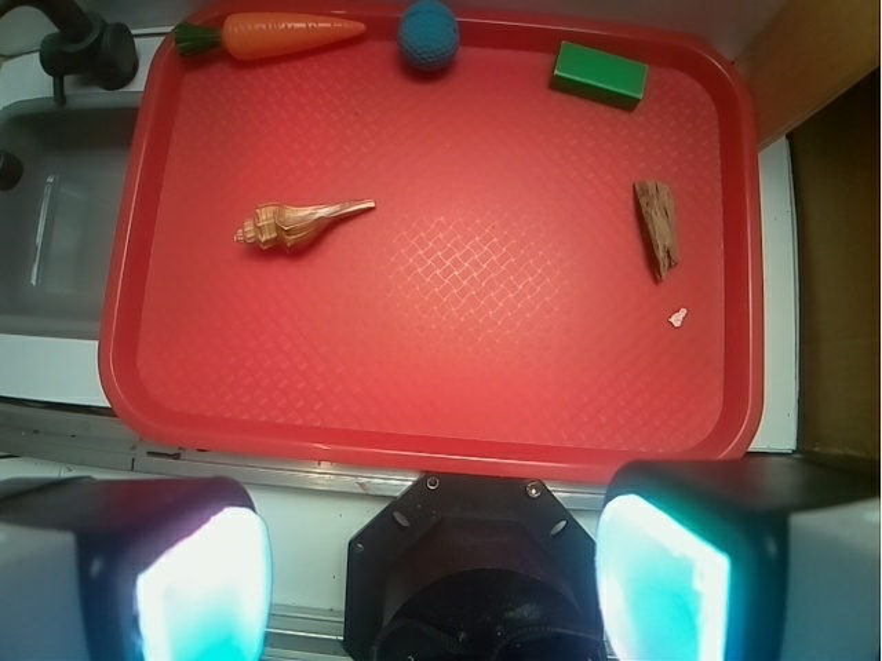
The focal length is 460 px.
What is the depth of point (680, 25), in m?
0.281
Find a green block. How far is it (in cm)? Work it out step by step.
Location: (601, 73)
Endpoints: (556, 63), (643, 89)
Size in pixels = √((643 − 556)² + (89 − 63)²) = 91 px
True size ≈ 6.1 cm
Depth = focal length × true size ÷ size in pixels = 460 × 6.1 ÷ 91 = 30.8 cm
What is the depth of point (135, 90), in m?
0.315
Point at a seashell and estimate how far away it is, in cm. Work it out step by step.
Location: (296, 225)
Endpoints: (304, 205), (306, 245)
Size in pixels = √((306 − 304)² + (245 − 205)²) = 40 px
True size ≈ 2.5 cm
Depth = focal length × true size ÷ size in pixels = 460 × 2.5 ÷ 40 = 28.8 cm
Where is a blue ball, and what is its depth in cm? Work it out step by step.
Location: (430, 35)
Endpoints: (397, 36), (459, 36)
Size in pixels = 459 − 397 = 62 px
True size ≈ 4.0 cm
Depth = focal length × true size ÷ size in pixels = 460 × 4.0 ÷ 62 = 29.7 cm
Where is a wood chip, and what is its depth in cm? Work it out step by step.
Location: (656, 227)
Endpoints: (650, 181), (668, 270)
Size in pixels = √((668 − 650)² + (270 − 181)²) = 91 px
True size ≈ 5.8 cm
Depth = focal length × true size ÷ size in pixels = 460 × 5.8 ÷ 91 = 29.3 cm
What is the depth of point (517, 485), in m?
0.260
